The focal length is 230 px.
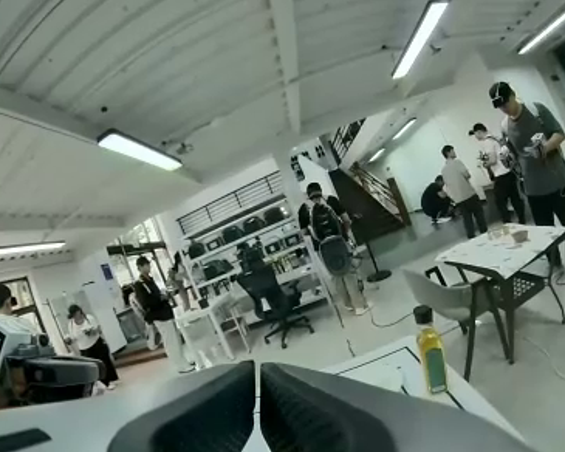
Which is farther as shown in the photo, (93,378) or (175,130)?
(175,130)

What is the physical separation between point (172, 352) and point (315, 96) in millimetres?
4448

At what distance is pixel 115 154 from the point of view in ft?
8.136

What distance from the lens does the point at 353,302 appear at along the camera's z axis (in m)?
2.928

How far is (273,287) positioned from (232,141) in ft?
8.103

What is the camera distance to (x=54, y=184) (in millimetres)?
2237

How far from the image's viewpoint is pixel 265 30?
73.07 inches

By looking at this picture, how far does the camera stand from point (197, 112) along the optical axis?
2.604 metres

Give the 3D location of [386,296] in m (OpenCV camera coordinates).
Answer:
(1.460, 0.954, 3.085)

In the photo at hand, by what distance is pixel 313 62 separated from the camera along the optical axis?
2.623 m

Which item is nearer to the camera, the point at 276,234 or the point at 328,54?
the point at 328,54

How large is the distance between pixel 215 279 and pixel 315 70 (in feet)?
10.946

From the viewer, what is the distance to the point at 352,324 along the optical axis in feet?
8.795

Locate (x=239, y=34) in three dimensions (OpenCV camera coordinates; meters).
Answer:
(-0.342, -1.727, 1.793)

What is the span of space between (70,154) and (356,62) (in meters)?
3.621

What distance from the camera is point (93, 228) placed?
3528mm

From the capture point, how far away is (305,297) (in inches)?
149.14

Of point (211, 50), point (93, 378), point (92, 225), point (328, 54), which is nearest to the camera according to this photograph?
point (93, 378)

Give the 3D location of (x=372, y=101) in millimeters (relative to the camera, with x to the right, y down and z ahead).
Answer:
(1718, -2357, 4141)

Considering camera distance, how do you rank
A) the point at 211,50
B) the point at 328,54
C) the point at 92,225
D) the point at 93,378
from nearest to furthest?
the point at 93,378, the point at 211,50, the point at 328,54, the point at 92,225

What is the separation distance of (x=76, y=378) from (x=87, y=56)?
214.7cm

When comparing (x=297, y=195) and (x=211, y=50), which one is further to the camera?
(x=297, y=195)

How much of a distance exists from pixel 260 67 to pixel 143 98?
1282 millimetres
